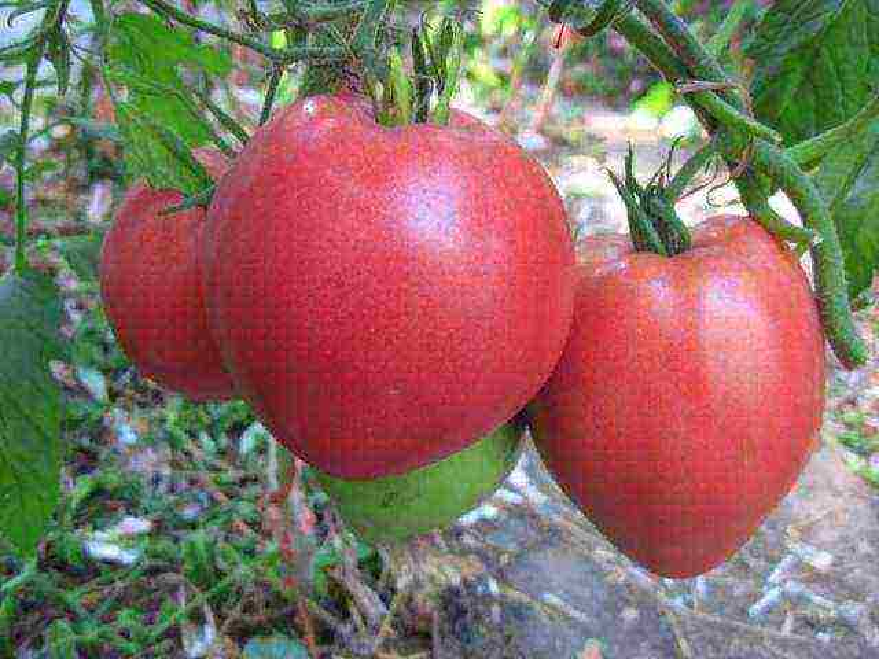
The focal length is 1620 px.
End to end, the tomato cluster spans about 20.7 centimeters.
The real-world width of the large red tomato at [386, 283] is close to 10.0 centimeters.
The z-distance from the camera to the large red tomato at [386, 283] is 42.6 centimeters.
